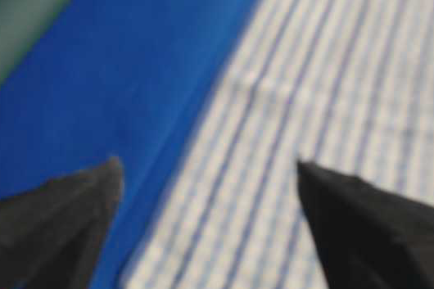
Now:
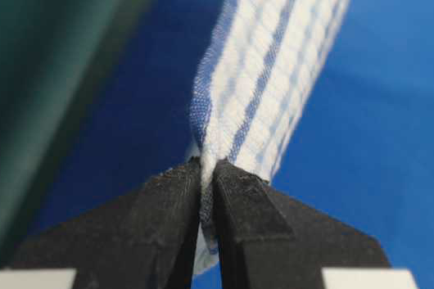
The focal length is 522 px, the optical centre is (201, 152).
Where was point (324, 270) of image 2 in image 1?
on the gripper
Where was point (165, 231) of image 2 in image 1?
on the gripper
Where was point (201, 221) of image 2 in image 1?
on the gripper
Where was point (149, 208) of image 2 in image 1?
on the gripper
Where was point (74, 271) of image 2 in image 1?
on the gripper
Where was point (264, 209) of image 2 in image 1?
on the gripper
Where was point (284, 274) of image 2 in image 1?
on the gripper
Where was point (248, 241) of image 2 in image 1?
on the gripper
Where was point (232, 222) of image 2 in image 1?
on the gripper
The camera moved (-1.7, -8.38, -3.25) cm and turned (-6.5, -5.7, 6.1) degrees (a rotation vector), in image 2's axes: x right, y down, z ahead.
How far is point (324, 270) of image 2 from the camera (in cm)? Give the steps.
Match in image 1: it moves with the camera, so can't triangulate
Depth by eye: about 8.5 cm
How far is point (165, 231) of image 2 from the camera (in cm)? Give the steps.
Match in image 1: it moves with the camera, so can't triangulate
Depth by eye: about 10.0 cm
